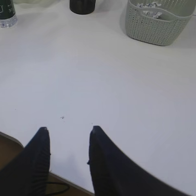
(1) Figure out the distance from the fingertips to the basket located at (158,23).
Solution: Approximately 43.5 cm
